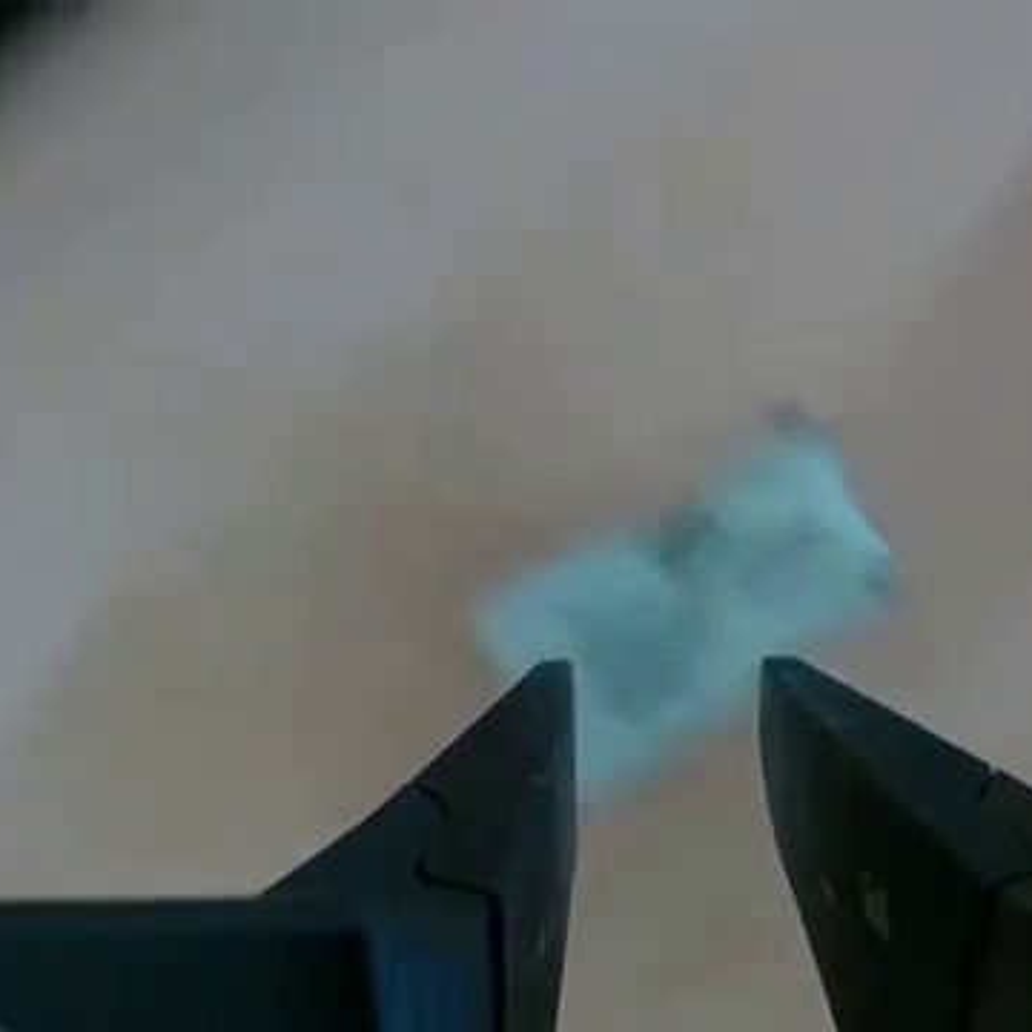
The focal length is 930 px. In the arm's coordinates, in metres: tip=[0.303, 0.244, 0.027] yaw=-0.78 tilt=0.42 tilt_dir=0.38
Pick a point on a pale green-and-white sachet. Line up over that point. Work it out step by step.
Pale green-and-white sachet: at (698, 586)
Spot straight below the gripper: (617, 665)
Error right in the image: about 0.011 m
Error up in the image: about 0.011 m
Image right, in the arm's axes = (cos(yaw), sin(yaw)) = (cos(-0.78), sin(-0.78)) = (0.711, -0.703)
Image up, in the arm's axes = (-sin(yaw), cos(yaw)) = (0.703, 0.711)
Move = error right * image right + error up * image up = 0.011 * (0.711, -0.703) + 0.011 * (0.703, 0.711) = (0.016, 0.000) m
New position = tip + move = (0.303, 0.244) + (0.016, 0.000) = (0.319, 0.244) m
Length of the move = sqrt(0.016^2 + 0.000^2) = 0.016 m
Lined up already (within 0.02 m)? 0.016 < 0.02, so yes
